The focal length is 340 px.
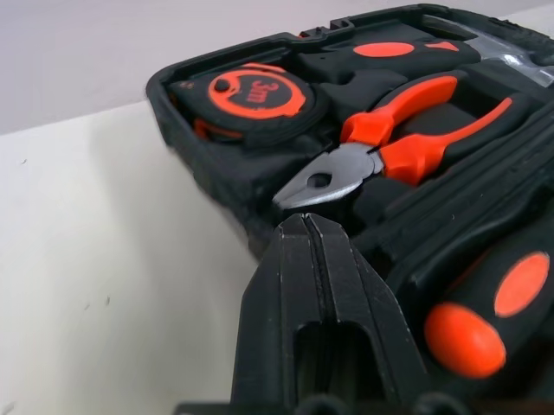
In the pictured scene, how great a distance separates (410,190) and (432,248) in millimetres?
25

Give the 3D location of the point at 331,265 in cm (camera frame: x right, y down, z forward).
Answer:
(1.1, 1.1, 6.8)

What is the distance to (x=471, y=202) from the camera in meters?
0.114

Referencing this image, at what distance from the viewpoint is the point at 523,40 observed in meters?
0.221

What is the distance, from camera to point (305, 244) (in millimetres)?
74

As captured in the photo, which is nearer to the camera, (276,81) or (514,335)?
(514,335)

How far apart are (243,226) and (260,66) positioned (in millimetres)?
98

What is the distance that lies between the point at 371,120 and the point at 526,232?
7.1 cm

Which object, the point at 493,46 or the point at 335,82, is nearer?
the point at 335,82

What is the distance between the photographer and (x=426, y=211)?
11.0cm

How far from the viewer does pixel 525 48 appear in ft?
0.721

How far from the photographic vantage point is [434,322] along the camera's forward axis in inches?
3.79

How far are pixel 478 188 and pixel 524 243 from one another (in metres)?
0.023

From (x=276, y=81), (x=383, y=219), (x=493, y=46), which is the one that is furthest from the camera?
(x=493, y=46)

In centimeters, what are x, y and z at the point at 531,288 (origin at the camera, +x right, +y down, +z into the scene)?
(7.3, 2.3, 9.7)

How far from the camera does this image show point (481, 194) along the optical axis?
4.62 inches

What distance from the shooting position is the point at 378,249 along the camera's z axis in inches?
4.01

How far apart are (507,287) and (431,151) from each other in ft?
0.194

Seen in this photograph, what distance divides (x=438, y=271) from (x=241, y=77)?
0.125 meters

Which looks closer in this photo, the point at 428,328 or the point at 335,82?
the point at 428,328

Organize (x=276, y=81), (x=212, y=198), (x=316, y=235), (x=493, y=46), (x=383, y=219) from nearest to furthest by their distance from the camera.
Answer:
(x=316, y=235)
(x=383, y=219)
(x=212, y=198)
(x=276, y=81)
(x=493, y=46)

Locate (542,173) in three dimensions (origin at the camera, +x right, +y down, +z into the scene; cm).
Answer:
(10.1, -1.3, 12.9)

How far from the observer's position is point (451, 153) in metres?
0.137
